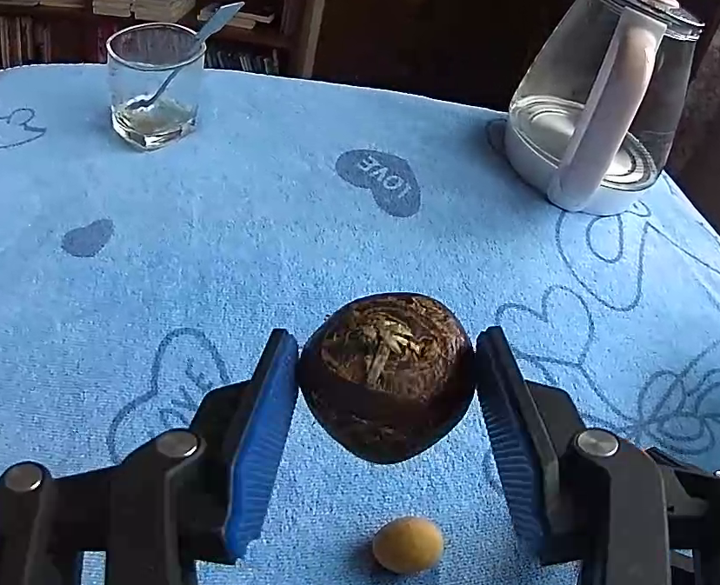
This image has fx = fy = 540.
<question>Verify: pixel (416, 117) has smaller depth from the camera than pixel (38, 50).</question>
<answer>yes</answer>
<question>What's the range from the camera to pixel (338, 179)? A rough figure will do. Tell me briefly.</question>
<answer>0.38 m or so.</answer>
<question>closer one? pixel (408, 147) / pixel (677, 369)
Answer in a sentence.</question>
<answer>I'd say pixel (677, 369).</answer>
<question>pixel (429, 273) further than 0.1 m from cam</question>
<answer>yes</answer>
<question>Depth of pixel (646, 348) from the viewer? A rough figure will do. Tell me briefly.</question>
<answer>Around 0.32 m.</answer>
